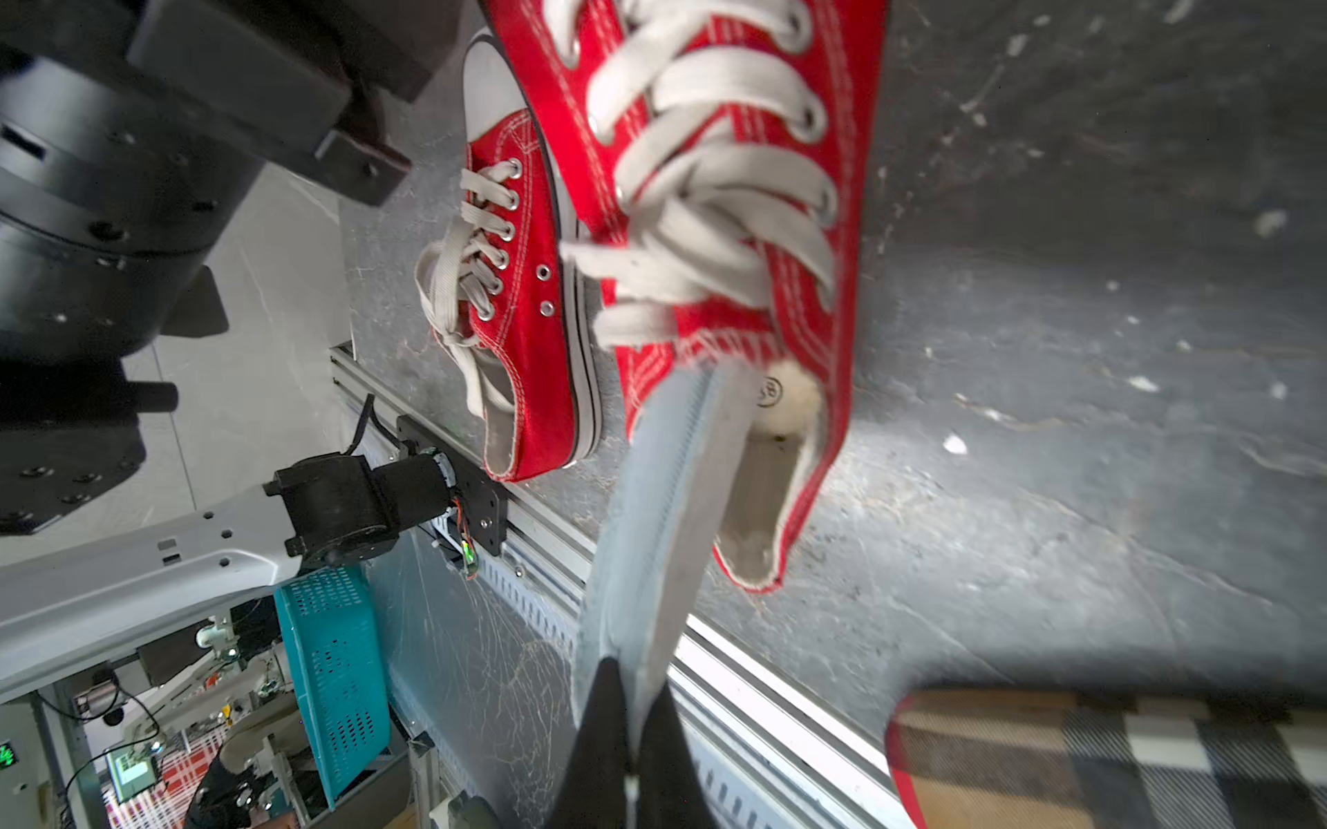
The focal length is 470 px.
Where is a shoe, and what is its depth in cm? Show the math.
Pixel: (500, 291)
Opposite edges: (416, 266), (557, 248)
Span in the image = √((557 - 416)² + (266 - 248)²) = 142 px
Real span ≈ 8.4 cm
Distance from the camera = focal length · real span / span in the image = 470 · 8.4 / 142 = 27.8 cm
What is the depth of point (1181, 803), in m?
0.15
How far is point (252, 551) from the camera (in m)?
0.34
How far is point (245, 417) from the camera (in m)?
0.61
